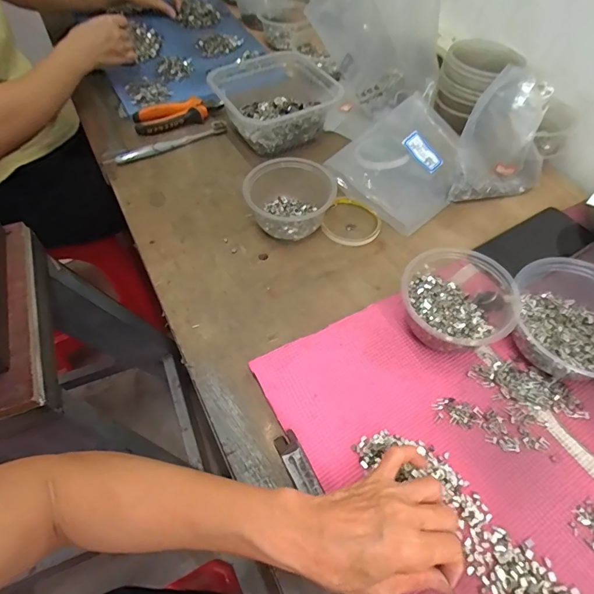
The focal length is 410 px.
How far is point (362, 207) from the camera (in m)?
0.56
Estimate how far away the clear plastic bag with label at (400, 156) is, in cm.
60.6
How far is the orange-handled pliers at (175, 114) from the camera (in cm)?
68.9
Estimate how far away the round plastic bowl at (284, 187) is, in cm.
54.0
